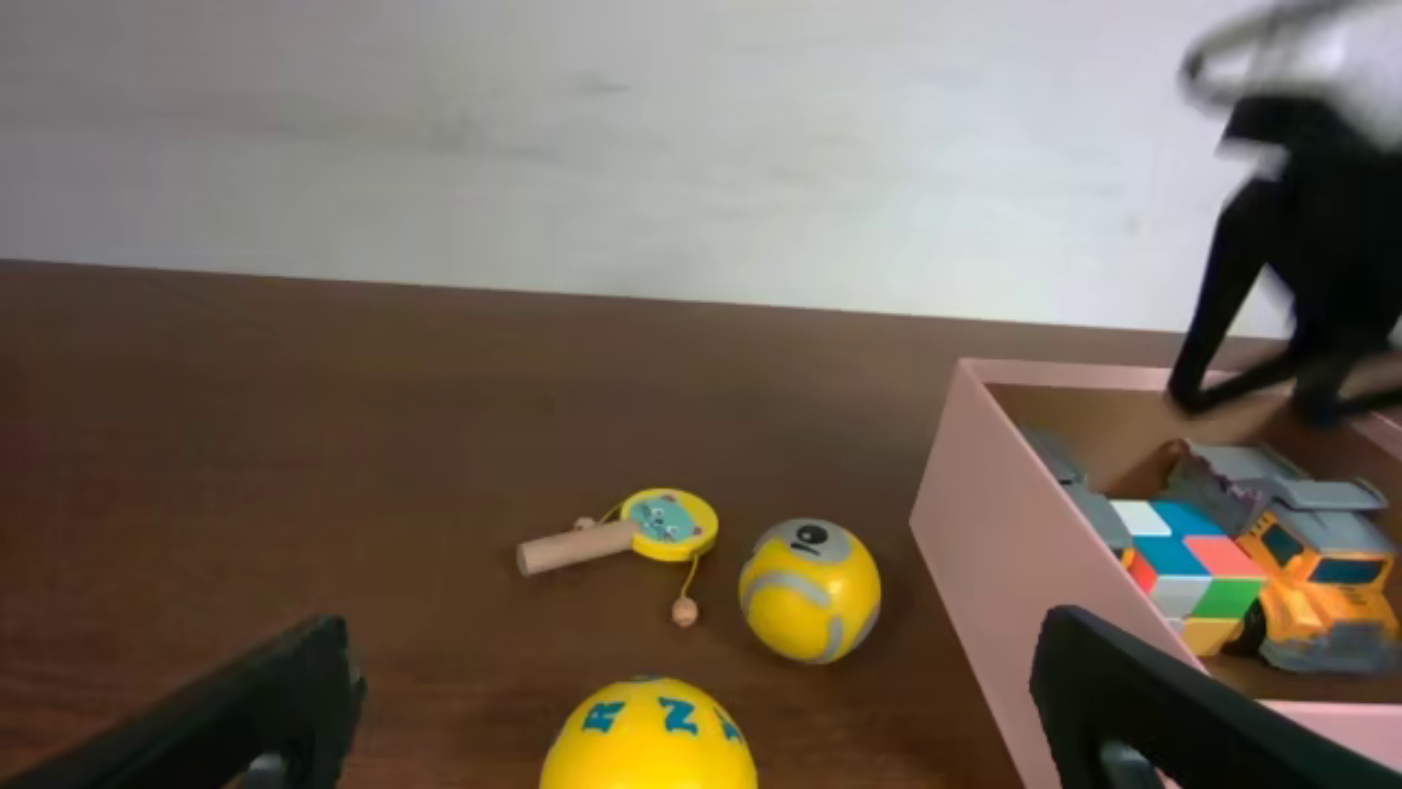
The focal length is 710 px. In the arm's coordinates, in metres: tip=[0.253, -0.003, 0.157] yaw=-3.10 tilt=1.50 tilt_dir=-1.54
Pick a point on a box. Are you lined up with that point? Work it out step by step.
Box: at (1019, 559)
Going straight down, the gripper lands: below the image
Error right in the image ≈ 0.132 m
Error up in the image ≈ 0.139 m
Image right, in the arm's axes = (cos(yaw), sin(yaw)) = (cos(-3.10), sin(-3.10)) = (-0.999, -0.042)
Image up, in the arm's axes = (-sin(yaw), cos(yaw)) = (0.042, -0.999)
Move = error right × image right + error up × image up = 0.132 × (-0.999, -0.042) + 0.139 × (0.042, -0.999) = (-0.126, -0.144) m
Target = tip + move = (0.253, -0.003) + (-0.126, -0.144) = (0.127, -0.147) m
Length of the move = √((-0.126)² + (-0.144)²) = 0.191 m
Lined up (within 0.02 m)? 0.191 ≥ 0.02, so no
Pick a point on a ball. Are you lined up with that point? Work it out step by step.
Ball: at (811, 581)
Going straight down, the gripper lands: below the image
Error right in the image ≈ 0.054 m
Error up in the image ≈ 0.136 m
Image right, in the arm's axes = (cos(yaw), sin(yaw)) = (cos(-3.10), sin(-3.10)) = (-0.999, -0.042)
Image up, in the arm's axes = (-sin(yaw), cos(yaw)) = (0.042, -0.999)
Move = error right × image right + error up × image up = 0.054 × (-0.999, -0.042) + 0.136 × (0.042, -0.999) = (-0.048, -0.138) m
Target = tip + move = (0.253, -0.003) + (-0.048, -0.138) = (0.205, -0.141) m
Length of the move = √((-0.048)² + (-0.138)²) = 0.146 m
Lined up (within 0.02 m)? 0.146 ≥ 0.02, so no
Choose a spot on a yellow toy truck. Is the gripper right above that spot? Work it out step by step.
Yellow toy truck: at (1322, 623)
Going straight down, the gripper lands: below the image
Error right in the image ≈ 0.262 m
Error up in the image ≈ 0.133 m
Image right, in the arm's axes = (cos(yaw), sin(yaw)) = (cos(-3.10), sin(-3.10)) = (-0.999, -0.042)
Image up, in the arm's axes = (-sin(yaw), cos(yaw)) = (0.042, -0.999)
Move = error right × image right + error up × image up = 0.262 × (-0.999, -0.042) + 0.133 × (0.042, -0.999) = (-0.256, -0.144) m
Target = tip + move = (0.253, -0.003) + (-0.256, -0.144) = (-0.003, -0.147) m
Length of the move = √((-0.256)² + (-0.144)²) = 0.294 m
Lined up (within 0.02 m)? 0.294 ≥ 0.02, so no
